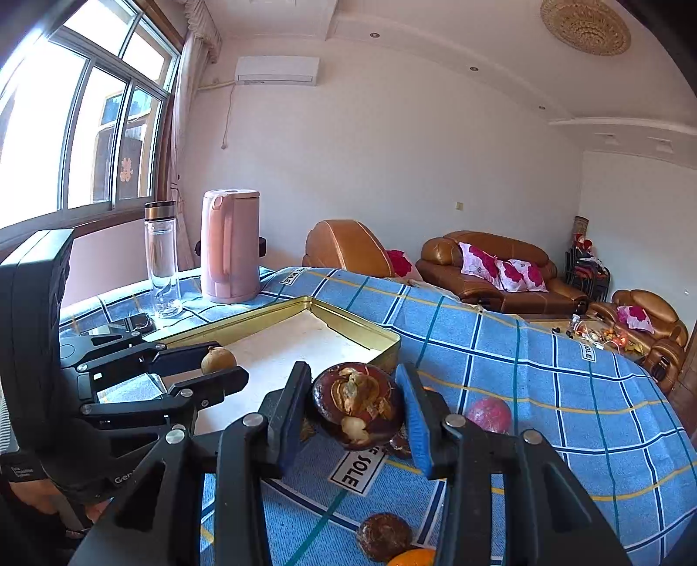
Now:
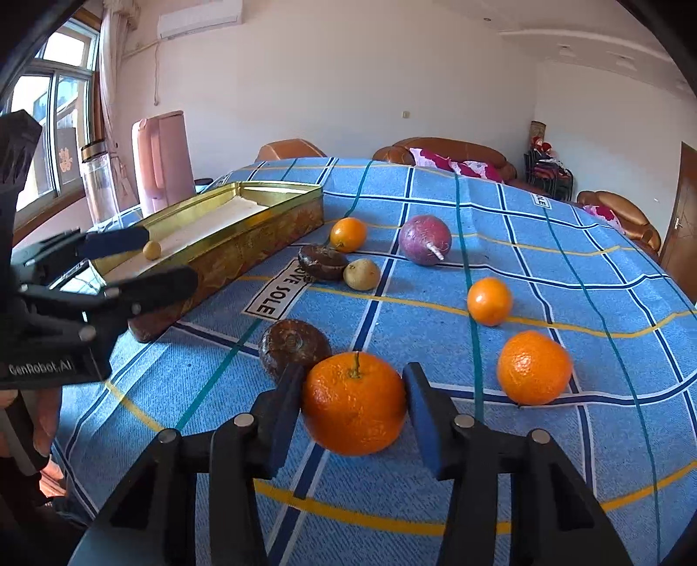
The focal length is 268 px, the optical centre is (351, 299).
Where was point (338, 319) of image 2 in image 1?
[412, 499]
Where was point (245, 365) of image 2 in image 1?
[336, 533]
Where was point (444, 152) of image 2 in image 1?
[491, 249]
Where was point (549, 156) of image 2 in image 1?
[590, 255]
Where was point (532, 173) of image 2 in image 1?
[572, 272]
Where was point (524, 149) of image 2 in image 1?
[566, 247]
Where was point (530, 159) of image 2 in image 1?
[571, 258]
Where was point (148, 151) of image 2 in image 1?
[219, 233]
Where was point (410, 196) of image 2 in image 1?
[475, 348]
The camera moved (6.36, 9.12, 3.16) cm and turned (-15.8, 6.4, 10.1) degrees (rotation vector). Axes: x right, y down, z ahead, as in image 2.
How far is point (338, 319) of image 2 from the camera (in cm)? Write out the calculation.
Match in image 1: (412, 499)
Lens distortion: too large to triangulate
Estimated depth ≈ 19.0 cm
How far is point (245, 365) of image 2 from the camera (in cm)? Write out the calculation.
Match in image 1: (336, 533)
Lens distortion: too large to triangulate
Estimated depth ≈ 15.4 cm
